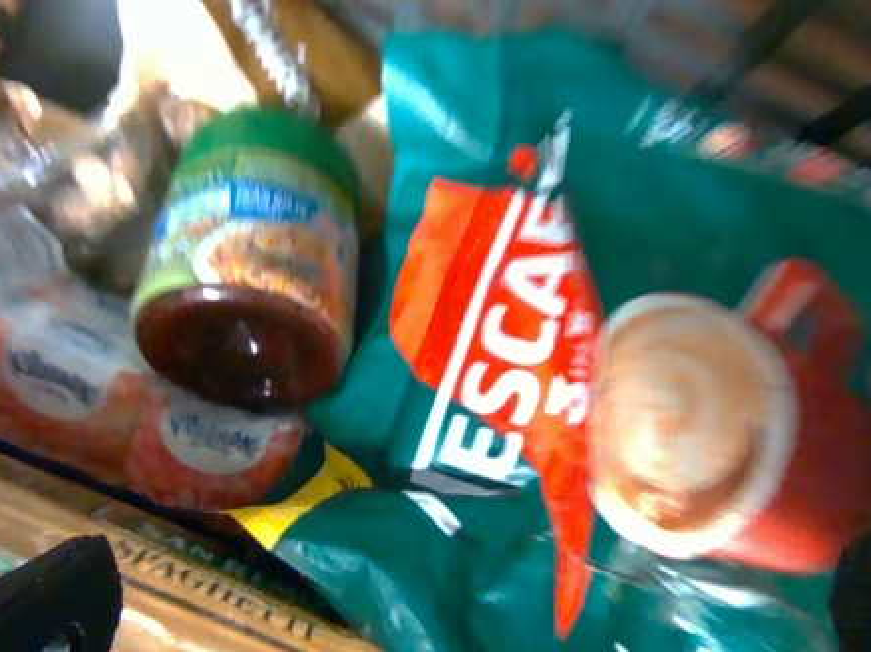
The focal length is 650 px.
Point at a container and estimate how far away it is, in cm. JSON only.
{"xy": [243, 305], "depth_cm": 18.9}
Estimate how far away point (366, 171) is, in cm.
24.2
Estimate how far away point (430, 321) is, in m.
0.203
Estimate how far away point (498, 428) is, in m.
0.181
